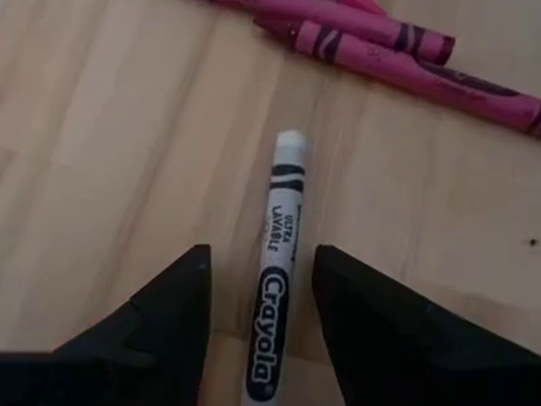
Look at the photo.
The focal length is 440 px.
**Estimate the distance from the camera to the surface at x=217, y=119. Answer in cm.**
11.9

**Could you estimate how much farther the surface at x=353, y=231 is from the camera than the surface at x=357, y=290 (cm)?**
3.0

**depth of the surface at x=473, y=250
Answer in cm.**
11.4

